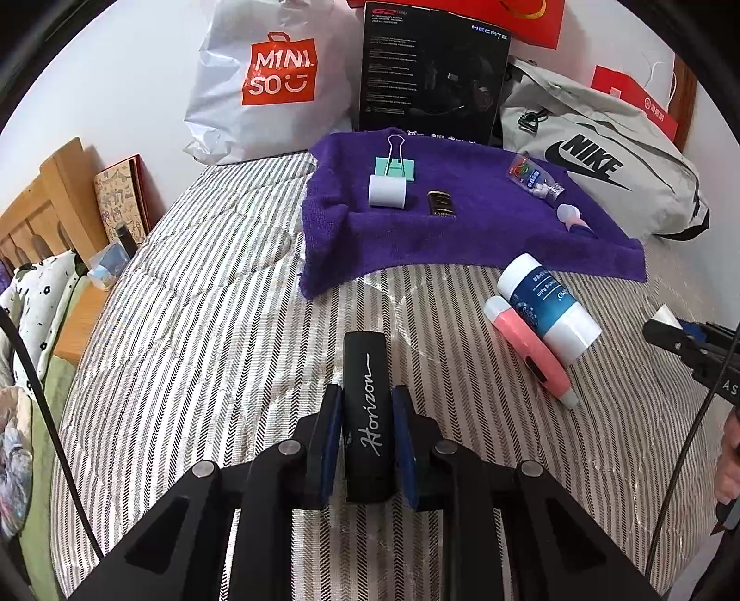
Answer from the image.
The camera is separated from the point at <508, 202> by 267mm.
The point at <488, 174> appears at a camera distance of 308mm.
In this photo, of the point at <321, 492> and the point at <232, 151>, the more distant one is the point at <232, 151>.
